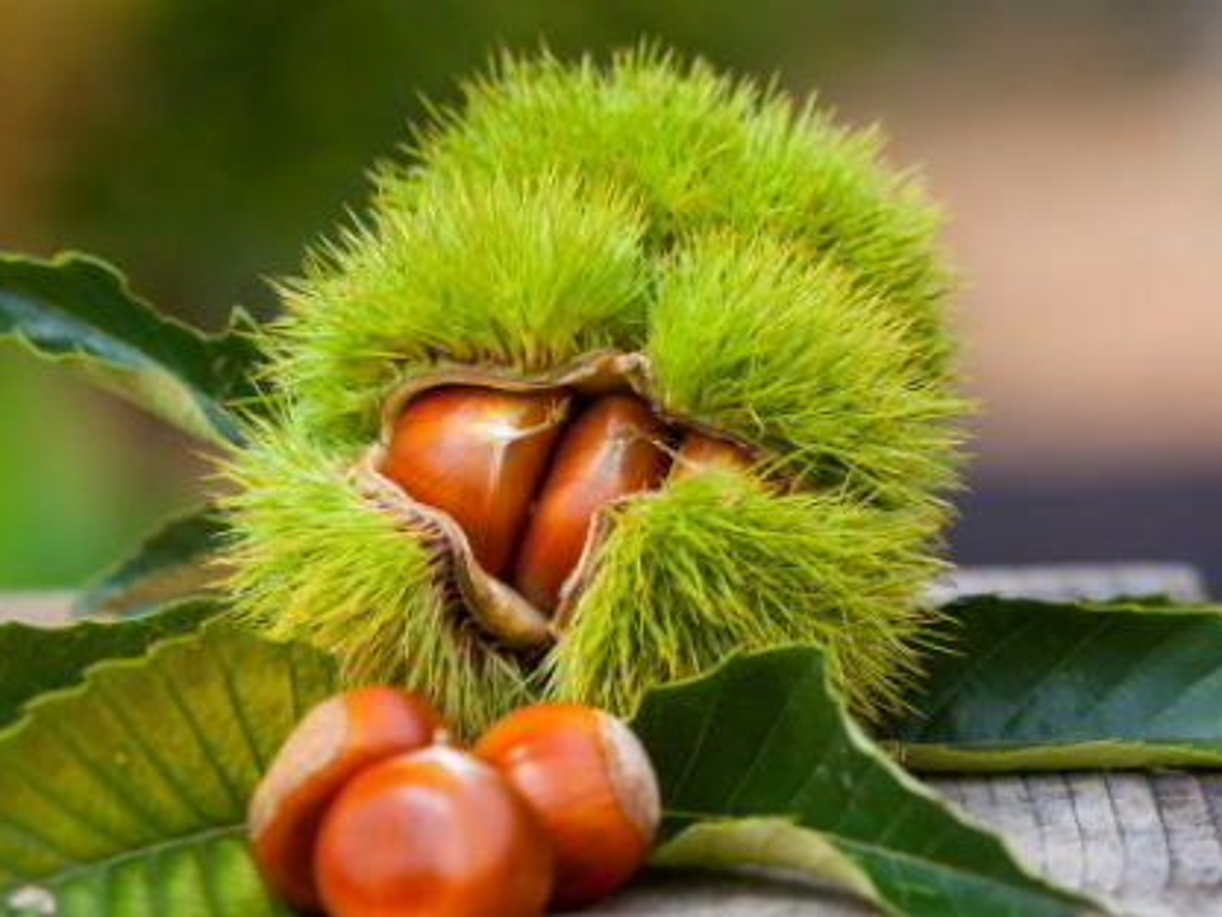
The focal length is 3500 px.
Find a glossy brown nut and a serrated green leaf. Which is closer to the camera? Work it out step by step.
Glossy brown nut: pixel (324, 774), depth ≈ 39.3 cm
Serrated green leaf: pixel (98, 327), depth ≈ 49.9 cm
Comparison: 39.3 < 49.9
Closer to the camera: glossy brown nut
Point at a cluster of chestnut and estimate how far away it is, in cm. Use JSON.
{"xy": [536, 471], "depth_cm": 43.4}
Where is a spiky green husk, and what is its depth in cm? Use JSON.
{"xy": [718, 330], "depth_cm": 42.6}
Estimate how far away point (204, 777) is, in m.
0.405
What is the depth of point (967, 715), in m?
0.455
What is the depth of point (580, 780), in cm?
39.7
